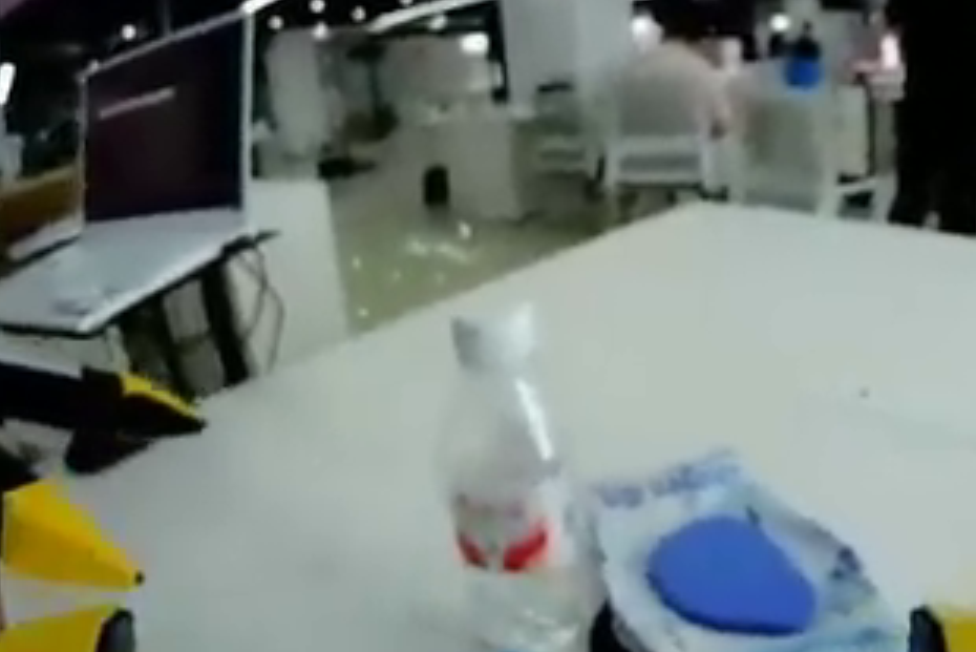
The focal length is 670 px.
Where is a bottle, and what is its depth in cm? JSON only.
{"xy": [514, 511], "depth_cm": 26.2}
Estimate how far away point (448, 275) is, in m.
3.59
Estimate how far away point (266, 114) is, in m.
4.87
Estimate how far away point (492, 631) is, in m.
0.30
